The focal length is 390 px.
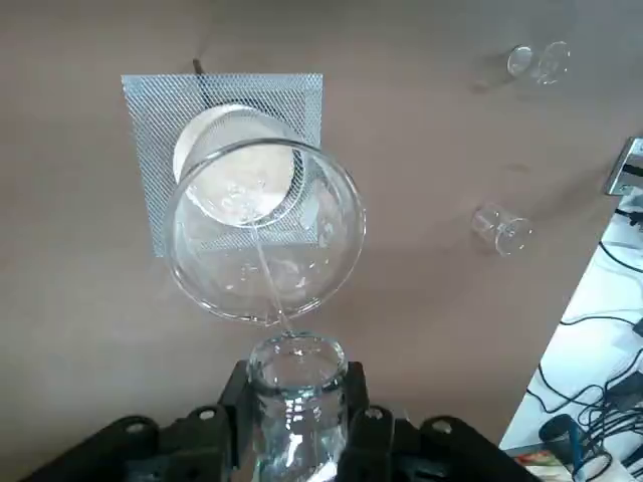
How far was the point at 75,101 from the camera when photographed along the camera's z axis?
1.123 ft

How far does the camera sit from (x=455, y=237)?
523 mm

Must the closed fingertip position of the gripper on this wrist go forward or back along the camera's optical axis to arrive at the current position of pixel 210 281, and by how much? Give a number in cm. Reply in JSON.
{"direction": "forward", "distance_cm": 4.2}

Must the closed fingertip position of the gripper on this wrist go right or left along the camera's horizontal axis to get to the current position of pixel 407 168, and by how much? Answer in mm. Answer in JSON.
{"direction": "right", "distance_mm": 108}

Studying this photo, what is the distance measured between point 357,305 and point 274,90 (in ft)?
1.120

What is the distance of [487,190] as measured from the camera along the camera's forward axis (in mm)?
501

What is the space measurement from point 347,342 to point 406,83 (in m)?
0.350

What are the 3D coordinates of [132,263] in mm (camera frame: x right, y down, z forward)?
(-208, 23, 423)

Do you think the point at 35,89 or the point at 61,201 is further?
the point at 61,201

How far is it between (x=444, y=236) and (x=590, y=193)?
231mm

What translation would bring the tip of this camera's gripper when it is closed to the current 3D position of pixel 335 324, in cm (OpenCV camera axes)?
(2.5, 5.9, 38.2)

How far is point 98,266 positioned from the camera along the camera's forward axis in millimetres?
415

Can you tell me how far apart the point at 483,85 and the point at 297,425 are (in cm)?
43.1

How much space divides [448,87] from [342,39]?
0.434 feet

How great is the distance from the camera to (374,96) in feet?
1.342

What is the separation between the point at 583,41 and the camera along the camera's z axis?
0.442 m

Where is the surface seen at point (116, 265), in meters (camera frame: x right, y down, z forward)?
(-0.224, 0.025, 0.419)

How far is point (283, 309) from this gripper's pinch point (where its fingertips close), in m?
0.054

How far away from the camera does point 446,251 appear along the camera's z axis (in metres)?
0.530

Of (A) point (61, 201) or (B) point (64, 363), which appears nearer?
(A) point (61, 201)

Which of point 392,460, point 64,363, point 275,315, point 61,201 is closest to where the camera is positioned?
point 392,460

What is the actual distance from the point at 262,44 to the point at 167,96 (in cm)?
15.4

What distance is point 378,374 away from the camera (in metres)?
0.606

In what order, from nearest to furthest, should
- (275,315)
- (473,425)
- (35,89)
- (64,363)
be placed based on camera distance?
(275,315) < (35,89) < (64,363) < (473,425)

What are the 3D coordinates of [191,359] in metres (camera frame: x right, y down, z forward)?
(-0.170, 0.152, 0.502)

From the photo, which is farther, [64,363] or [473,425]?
[473,425]

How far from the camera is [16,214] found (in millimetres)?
371
